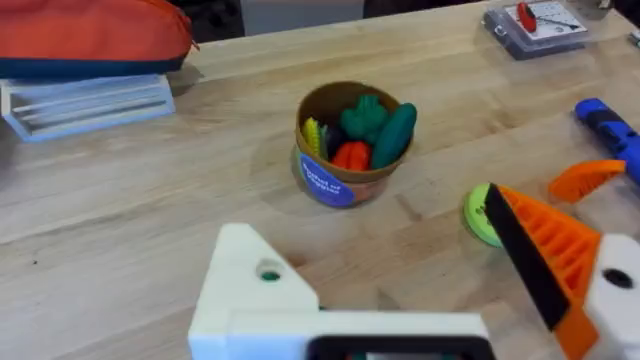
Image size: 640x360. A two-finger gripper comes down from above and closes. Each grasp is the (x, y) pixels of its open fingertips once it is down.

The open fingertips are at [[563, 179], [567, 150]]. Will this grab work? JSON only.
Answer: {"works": false, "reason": "misses"}

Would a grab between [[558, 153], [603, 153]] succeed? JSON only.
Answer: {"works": false, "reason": "misses"}

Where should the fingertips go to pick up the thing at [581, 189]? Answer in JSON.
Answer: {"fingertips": [[573, 158], [614, 188]]}

